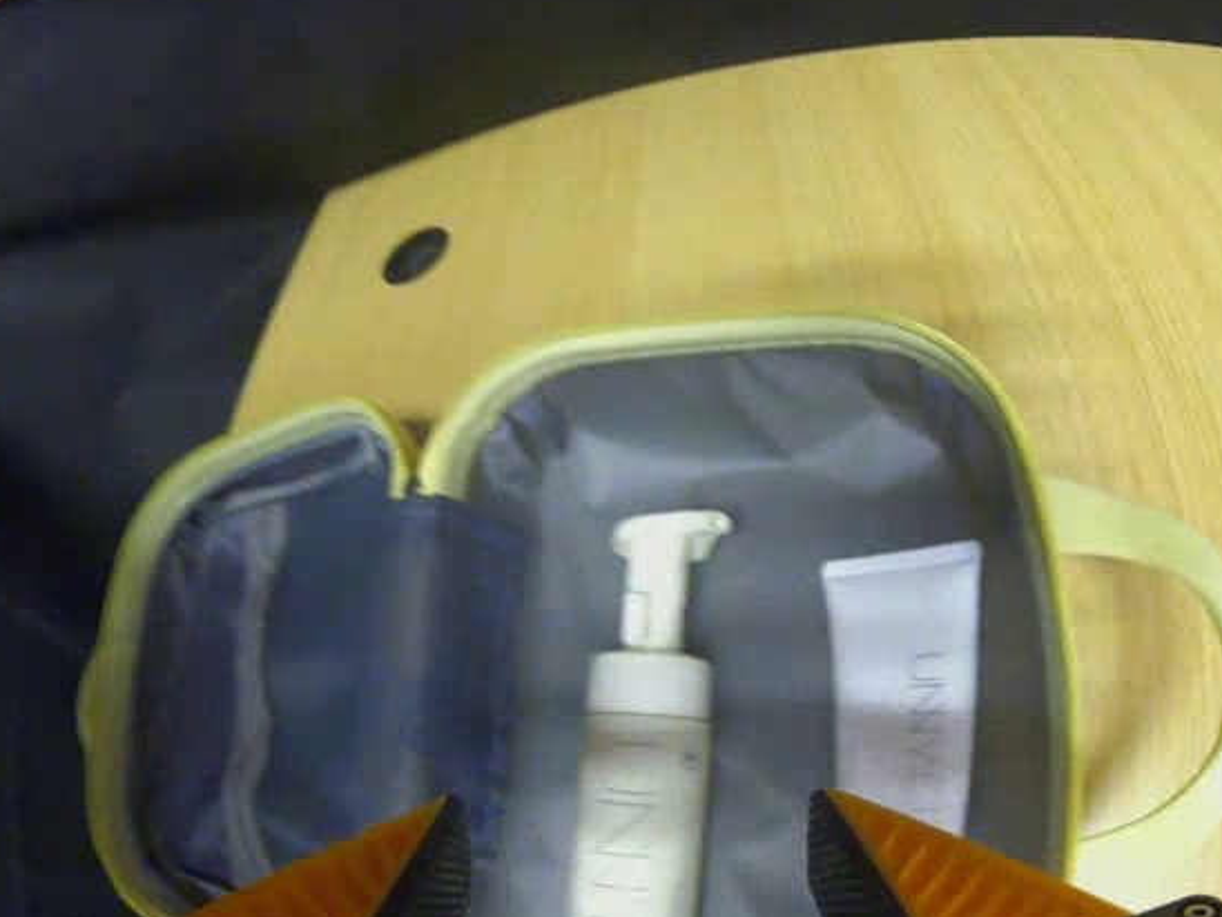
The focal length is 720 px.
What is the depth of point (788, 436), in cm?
28.3
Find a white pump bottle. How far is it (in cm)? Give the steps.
Position in the image: (647, 688)
Opposite edges: (590, 733), (708, 742)
Size in pixels = sqrt((708 - 590)^2 + (742 - 733)^2) = 118 px
Actual size: about 4.0 cm
Distance from the camera = focal length * actual size / size in pixels = 720 * 4.0 / 118 = 24.4 cm
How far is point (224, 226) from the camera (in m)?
0.479
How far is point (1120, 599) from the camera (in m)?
0.223
